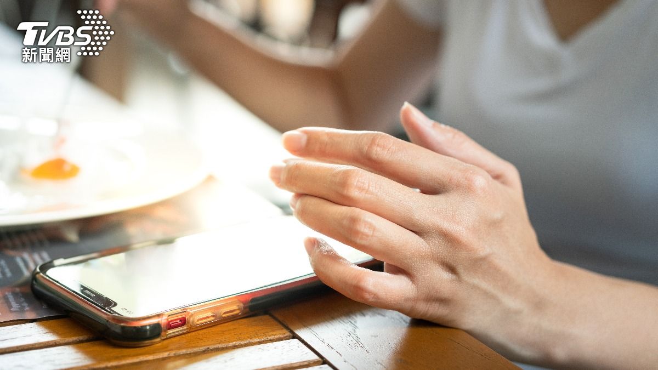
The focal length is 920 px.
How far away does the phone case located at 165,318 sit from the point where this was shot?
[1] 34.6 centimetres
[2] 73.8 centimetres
1
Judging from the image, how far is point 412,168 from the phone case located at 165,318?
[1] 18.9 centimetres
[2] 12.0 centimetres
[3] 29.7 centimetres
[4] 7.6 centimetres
2
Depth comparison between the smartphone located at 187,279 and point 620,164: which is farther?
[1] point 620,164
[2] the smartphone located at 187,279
1
